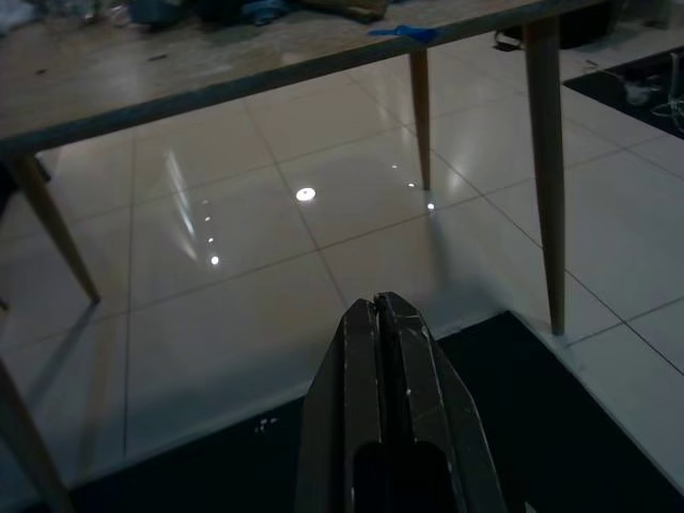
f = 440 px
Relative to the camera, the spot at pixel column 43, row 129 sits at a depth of 38 cm.
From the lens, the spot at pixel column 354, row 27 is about 47 cm away.
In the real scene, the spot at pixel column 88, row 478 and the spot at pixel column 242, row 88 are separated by 83 cm, point to point.
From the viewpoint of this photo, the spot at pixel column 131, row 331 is 111 cm away.
